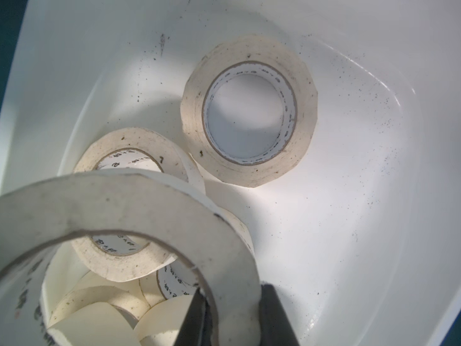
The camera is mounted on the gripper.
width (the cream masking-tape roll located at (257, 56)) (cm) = 11.4
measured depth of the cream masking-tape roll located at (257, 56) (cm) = 17.4
